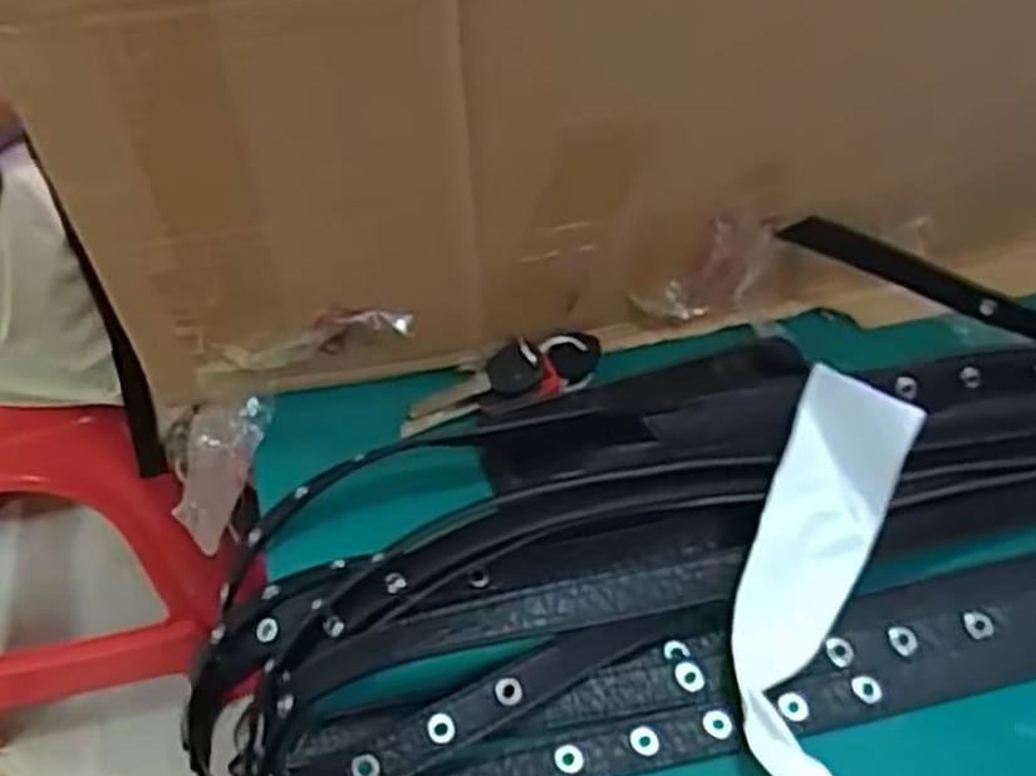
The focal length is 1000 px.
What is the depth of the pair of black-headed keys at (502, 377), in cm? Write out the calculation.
Endpoints: (405, 419), (602, 353)
Physical size ≈ 10.5 cm
Apparent size = √((602 − 405)² + (419 − 353)²) = 208 px
Depth = focal length × physical size ÷ apparent size = 1000 × 10.5 ÷ 208 = 50.5 cm
